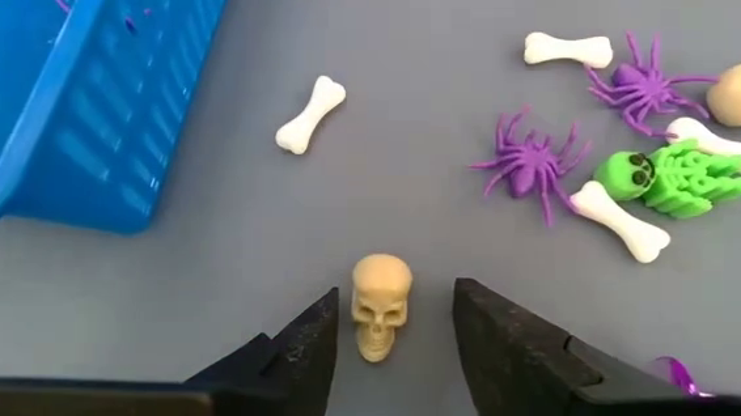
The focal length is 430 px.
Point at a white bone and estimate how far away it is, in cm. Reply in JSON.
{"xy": [647, 240], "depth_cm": 10.7}
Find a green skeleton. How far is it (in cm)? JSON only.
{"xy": [681, 178], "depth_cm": 10.6}
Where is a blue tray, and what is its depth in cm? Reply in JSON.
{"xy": [64, 69], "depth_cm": 6.4}
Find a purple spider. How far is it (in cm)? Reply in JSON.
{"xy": [526, 162], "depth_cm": 11.5}
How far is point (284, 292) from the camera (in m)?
0.111
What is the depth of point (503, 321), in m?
0.079
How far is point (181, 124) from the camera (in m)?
0.120
